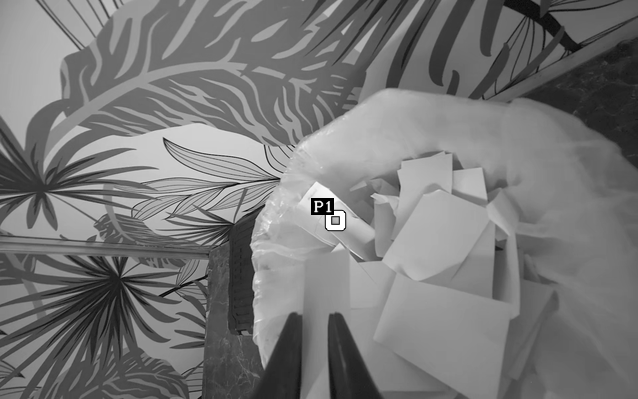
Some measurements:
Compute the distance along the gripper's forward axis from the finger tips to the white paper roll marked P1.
12.3 cm
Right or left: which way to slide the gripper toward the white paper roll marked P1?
right
